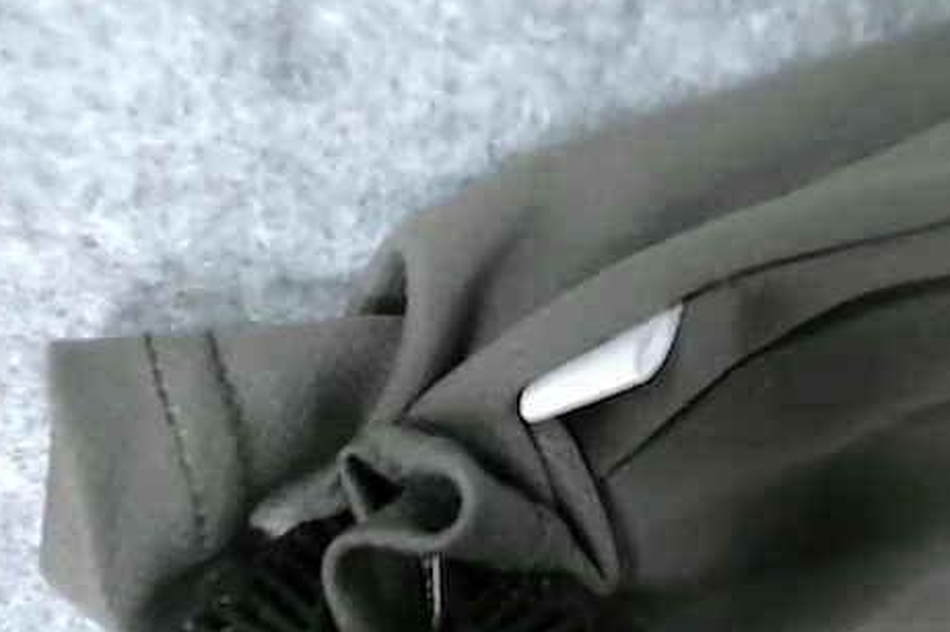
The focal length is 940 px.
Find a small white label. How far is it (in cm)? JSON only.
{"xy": [602, 367], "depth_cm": 11.7}
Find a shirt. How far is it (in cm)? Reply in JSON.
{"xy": [798, 371], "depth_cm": 12.7}
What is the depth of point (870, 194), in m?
0.112
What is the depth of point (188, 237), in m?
0.123
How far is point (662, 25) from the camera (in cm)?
11.8
